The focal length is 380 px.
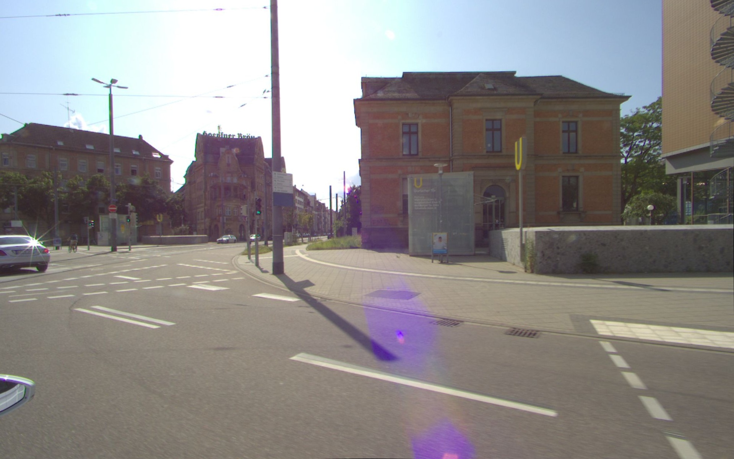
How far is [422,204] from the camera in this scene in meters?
19.9

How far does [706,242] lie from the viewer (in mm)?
11310

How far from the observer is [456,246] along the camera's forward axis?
19789 millimetres

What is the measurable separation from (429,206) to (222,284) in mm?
11658

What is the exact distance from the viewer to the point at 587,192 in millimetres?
28853

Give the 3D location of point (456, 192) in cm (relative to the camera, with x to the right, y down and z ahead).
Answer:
(466, -223, 1973)

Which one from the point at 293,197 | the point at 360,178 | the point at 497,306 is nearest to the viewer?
the point at 497,306

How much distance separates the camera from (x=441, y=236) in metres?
16.4

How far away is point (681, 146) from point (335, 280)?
36157 mm

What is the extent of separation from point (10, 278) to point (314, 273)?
9912 mm

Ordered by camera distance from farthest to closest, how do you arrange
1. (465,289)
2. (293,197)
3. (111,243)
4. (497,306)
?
(111,243) > (293,197) > (465,289) > (497,306)

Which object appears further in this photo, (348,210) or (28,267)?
(348,210)

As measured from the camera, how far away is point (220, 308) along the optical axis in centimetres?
791

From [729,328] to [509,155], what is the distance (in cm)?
2371

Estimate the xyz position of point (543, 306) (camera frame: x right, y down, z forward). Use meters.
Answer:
(3.61, 1.39, 7.70)

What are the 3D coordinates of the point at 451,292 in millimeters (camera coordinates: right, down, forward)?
(2137, 1369, 9585)

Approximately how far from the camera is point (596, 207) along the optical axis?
2886cm

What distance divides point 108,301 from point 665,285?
13.5 metres

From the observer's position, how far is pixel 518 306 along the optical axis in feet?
25.9

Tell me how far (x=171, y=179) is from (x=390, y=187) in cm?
6265

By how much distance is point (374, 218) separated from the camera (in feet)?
94.4

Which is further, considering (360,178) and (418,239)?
(360,178)
